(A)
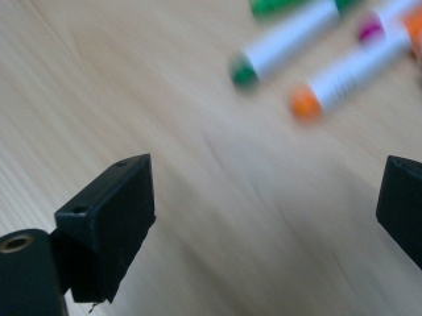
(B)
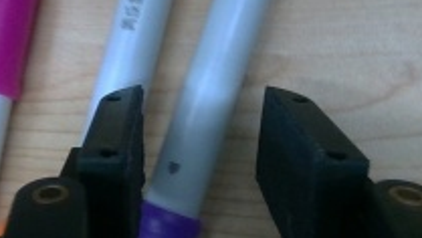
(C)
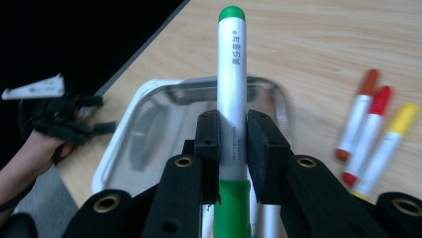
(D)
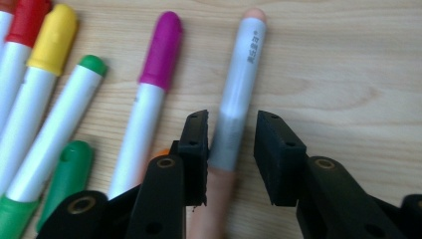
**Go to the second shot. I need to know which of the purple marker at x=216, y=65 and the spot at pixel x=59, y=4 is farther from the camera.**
The spot at pixel x=59, y=4

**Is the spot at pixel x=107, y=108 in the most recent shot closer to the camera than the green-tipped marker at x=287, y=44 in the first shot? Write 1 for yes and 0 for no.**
1

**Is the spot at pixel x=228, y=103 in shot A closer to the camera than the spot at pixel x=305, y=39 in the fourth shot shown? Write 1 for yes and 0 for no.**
0

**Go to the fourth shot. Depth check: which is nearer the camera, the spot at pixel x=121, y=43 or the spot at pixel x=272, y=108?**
The spot at pixel x=272, y=108

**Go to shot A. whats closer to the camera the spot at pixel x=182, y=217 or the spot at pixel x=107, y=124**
The spot at pixel x=182, y=217

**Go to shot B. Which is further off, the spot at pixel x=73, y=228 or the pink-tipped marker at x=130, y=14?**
The pink-tipped marker at x=130, y=14

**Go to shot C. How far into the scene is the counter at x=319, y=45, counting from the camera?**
35.2 cm

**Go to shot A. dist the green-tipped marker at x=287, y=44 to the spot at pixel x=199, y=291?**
15.9 cm

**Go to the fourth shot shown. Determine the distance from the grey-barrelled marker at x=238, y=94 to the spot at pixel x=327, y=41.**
6.1 cm

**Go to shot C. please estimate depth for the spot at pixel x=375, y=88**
27.9 cm

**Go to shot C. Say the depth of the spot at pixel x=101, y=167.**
39.0 cm

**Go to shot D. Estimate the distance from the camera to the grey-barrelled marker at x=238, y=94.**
11.2 cm

